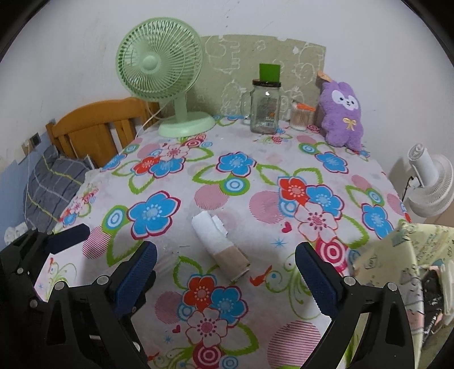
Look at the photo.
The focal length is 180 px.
If this were one lens of a stereo pair, which would show the larger disparity between left and right images: the green block seen at (269,72) or the paper roll?
(a) the green block
(b) the paper roll
(b)
Suppose a depth-based mist overlay is applied to the picture. Which of the paper roll or the green block seen at (269,72) would be hidden more by the mist?
(a) the green block
(b) the paper roll
(a)
